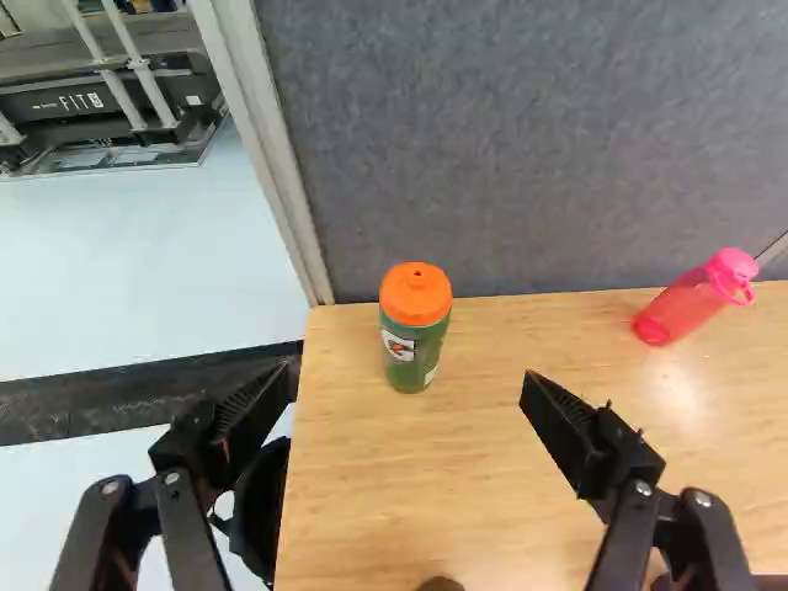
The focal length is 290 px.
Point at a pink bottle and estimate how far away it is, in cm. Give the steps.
Pixel: (715, 286)
Edge pixels: (681, 276), (709, 318)
Size in the image = √((709 − 681)² + (318 − 276)²) = 50 px
True size ≈ 6.6 cm
Depth = focal length × true size / size in the image = 290 × 6.6 / 50 = 38.3 cm
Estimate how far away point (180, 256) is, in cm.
149.1
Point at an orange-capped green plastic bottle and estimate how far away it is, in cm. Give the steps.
Pixel: (414, 288)
Edge pixels: (381, 327), (446, 327)
Size in the image = 446 − 381 = 65 px
True size ≈ 6.5 cm
Depth = focal length × true size / size in the image = 290 × 6.5 / 65 = 29.0 cm
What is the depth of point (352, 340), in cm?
46.8
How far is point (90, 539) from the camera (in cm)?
8.1
